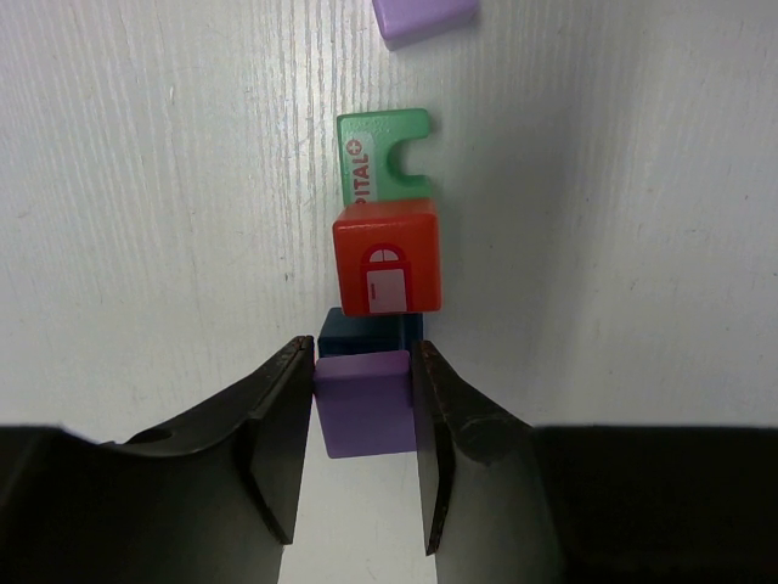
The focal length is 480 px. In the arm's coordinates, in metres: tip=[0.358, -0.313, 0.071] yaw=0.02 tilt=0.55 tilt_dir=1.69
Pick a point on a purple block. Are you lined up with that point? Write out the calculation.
Purple block: at (362, 389)
Going straight down, the gripper lands at: (363, 348)
Error right in the picture ≈ 0.001 m
Error up in the picture ≈ -0.009 m
Picture right, in the arm's axes = (cos(yaw), sin(yaw)) = (cos(0.02), sin(0.02)) = (1.000, 0.020)
Picture up, in the arm's axes = (-sin(yaw), cos(yaw)) = (-0.020, 1.000)
Move = error right × picture right + error up × picture up = 0.001 × (1.000, 0.020) + (-0.009) × (-0.020, 1.000) = (0.001, -0.009) m
Goal = tip + move = (0.358, -0.313) + (0.001, -0.009) = (0.359, -0.322) m
Distance to move = √(0.001² + (-0.009)²) = 0.009 m
Lined up (within 0.02 m)? 0.009 < 0.02, so yes
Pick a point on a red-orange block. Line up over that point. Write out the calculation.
Red-orange block: at (387, 248)
Going straight down, the gripper lands at: (363, 348)
Error right in the picture ≈ 0.008 m
Error up in the picture ≈ 0.034 m
Picture right, in the arm's axes = (cos(yaw), sin(yaw)) = (cos(0.02), sin(0.02)) = (1.000, 0.020)
Picture up, in the arm's axes = (-sin(yaw), cos(yaw)) = (-0.020, 1.000)
Move = error right × picture right + error up × picture up = 0.008 × (1.000, 0.020) + 0.034 × (-0.020, 1.000) = (0.007, 0.034) m
Goal = tip + move = (0.358, -0.313) + (0.007, 0.034) = (0.365, -0.279) m
Distance to move = √(0.007² + 0.034²) = 0.035 m
Lined up to begin with (within 0.02 m)? 0.035 ≥ 0.02, so no
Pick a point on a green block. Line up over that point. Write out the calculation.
Green block: at (368, 136)
Going straight down, the gripper lands at: (363, 348)
Error right in the picture ≈ 0.000 m
Error up in the picture ≈ 0.063 m
Picture right, in the arm's axes = (cos(yaw), sin(yaw)) = (cos(0.02), sin(0.02)) = (1.000, 0.020)
Picture up, in the arm's axes = (-sin(yaw), cos(yaw)) = (-0.020, 1.000)
Move = error right × picture right + error up × picture up = 0.000 × (1.000, 0.020) + 0.063 × (-0.020, 1.000) = (-0.001, 0.063) m
Goal = tip + move = (0.358, -0.313) + (-0.001, 0.063) = (0.357, -0.250) m
Distance to move = √((-0.001)² + 0.063²) = 0.063 m
Lined up to begin with (within 0.02 m)? 0.063 ≥ 0.02, so no
